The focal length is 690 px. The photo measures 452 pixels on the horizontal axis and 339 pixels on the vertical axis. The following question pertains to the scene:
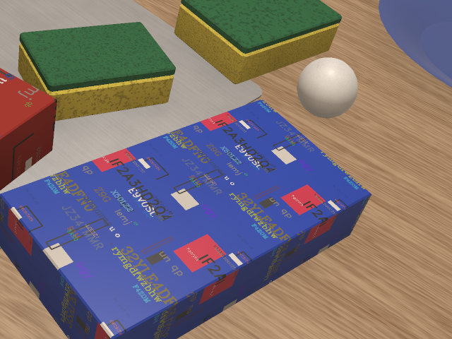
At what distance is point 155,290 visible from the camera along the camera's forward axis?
12.10 inches

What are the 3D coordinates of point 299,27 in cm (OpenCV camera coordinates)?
(5.5, -10.6, 51.8)

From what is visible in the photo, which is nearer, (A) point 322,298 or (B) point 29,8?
(A) point 322,298

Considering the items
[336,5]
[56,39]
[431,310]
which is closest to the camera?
[431,310]

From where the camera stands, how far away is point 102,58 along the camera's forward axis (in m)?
0.435

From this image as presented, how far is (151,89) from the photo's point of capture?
449 mm

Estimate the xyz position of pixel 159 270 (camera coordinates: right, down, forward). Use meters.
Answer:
(-0.030, 0.046, 0.316)

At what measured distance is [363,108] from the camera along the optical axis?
52.4 cm

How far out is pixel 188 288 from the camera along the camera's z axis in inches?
12.31

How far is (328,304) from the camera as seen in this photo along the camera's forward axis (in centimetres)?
37.6

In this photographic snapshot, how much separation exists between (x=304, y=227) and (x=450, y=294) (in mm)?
110

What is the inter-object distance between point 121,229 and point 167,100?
0.511 feet

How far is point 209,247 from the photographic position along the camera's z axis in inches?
13.13

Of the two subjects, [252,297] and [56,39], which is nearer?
[252,297]

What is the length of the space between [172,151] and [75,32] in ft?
0.417

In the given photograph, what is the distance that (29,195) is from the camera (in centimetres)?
33.0

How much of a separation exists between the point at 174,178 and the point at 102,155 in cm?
7.2

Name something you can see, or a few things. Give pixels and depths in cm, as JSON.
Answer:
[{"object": "ball", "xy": [327, 87], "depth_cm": 47.2}]
